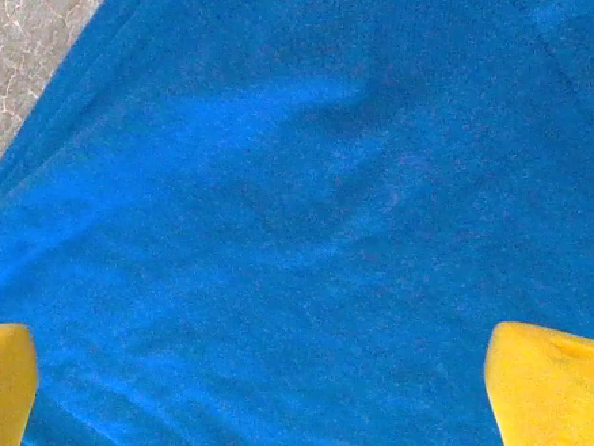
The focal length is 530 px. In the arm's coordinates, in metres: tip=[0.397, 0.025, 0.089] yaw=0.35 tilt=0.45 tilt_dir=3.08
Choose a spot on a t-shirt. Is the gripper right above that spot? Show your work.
T-shirt: pixel (334, 140)
Spot straight below the gripper: (353, 212)
Error right in the picture ≈ -0.007 m
Error up in the picture ≈ 0.021 m
Picture right, in the arm's axes = (cos(yaw), sin(yaw)) = (cos(0.35), sin(0.35)) = (0.939, 0.343)
Picture up, in the arm's axes = (-sin(yaw), cos(yaw)) = (-0.343, 0.939)
Move = error right · picture right + error up · picture up = -0.007 · (0.939, 0.343) + 0.021 · (-0.343, 0.939) = (-0.014, 0.017) m
Goal = tip + move = (0.397, 0.025) + (-0.014, 0.017) = (0.383, 0.042) m
Length of the move = √((-0.014)² + 0.017²) = 0.022 m
Lined up (within 0.02 m)? 0.022 ≥ 0.02, so no
